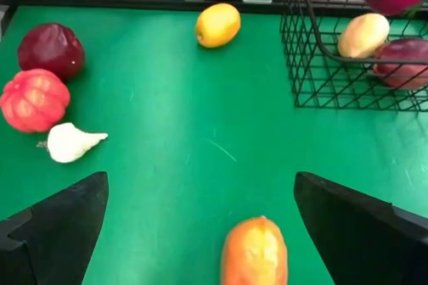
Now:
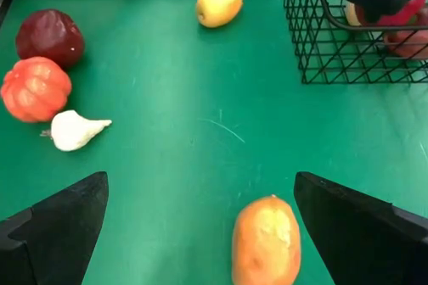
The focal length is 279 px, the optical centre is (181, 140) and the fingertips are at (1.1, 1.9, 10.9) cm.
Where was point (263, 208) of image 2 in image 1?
[252, 228]
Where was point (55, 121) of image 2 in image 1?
[52, 133]
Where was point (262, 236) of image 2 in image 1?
[250, 256]
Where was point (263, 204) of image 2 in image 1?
[252, 225]
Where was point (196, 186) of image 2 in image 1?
[188, 202]
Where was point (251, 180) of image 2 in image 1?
[242, 198]
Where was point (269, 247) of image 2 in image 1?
[256, 268]
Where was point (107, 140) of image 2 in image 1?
[102, 153]
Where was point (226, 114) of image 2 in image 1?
[220, 133]
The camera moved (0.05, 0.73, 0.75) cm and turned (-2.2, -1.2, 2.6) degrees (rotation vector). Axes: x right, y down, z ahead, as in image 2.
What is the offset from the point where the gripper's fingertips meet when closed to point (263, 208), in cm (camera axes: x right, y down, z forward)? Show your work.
Same point in image 1: (252, 228)
Lens distortion: small
Corrected for the turn = (252, 228) rotated by (2.2, 1.2, -2.6) degrees = (261, 213)
Disparity in y = 213 − 208 = 5 px, too small to triangulate
Estimated depth ≈ 24.6 cm
Right of the camera = (x − centre x) × depth ÷ focal length = (263 − 181) × 24.6 ÷ 279 = 7.2 cm
Down from the camera = (y − centre y) × depth ÷ focal length = (208 − 140) × 24.6 ÷ 279 = 6.0 cm
Offset = (right, down, depth) − fingertips = (7.2, 6.0, 24.6) − (1.1, 1.9, 10.9) = (6.1, 4.1, 13.7) cm
Is that point where the fingertips would close? no
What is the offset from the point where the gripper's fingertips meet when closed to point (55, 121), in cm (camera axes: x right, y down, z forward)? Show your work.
Same point in image 1: (52, 133)
Lens distortion: small
Corrected for the turn = (52, 133) rotated by (2.2, 1.2, -2.6) degrees = (58, 128)
Disparity in y = 128 − 121 = 7 px, too small to triangulate
Estimated depth ≈ 31.6 cm
Right of the camera = (x − centre x) × depth ÷ focal length = (55 − 181) × 31.6 ÷ 279 = -14.3 cm
Down from the camera = (y − centre y) × depth ÷ focal length = (121 − 140) × 31.6 ÷ 279 = -2.2 cm
Offset = (right, down, depth) − fingertips = (-14.3, -2.2, 31.6) − (1.1, 1.9, 10.9) = (-15.4, -4.1, 20.7) cm
Is that point where the fingertips would close? no
